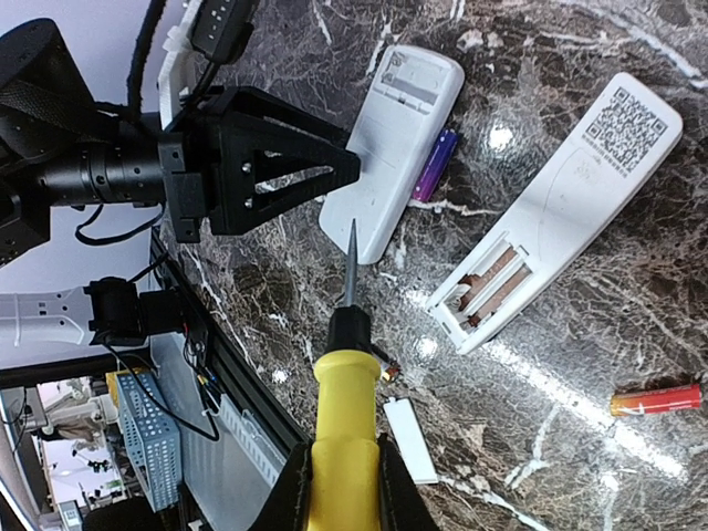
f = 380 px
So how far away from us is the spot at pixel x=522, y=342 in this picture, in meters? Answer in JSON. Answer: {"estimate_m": 0.174}
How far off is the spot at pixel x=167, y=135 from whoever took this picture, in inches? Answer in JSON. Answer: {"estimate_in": 6.2}
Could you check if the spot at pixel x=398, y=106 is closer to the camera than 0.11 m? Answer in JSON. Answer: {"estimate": false}
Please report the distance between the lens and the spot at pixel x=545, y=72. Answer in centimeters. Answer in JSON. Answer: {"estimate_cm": 15.0}
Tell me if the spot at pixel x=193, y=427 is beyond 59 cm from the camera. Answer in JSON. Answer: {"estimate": false}
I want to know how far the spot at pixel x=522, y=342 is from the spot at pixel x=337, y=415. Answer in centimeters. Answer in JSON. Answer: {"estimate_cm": 12.5}
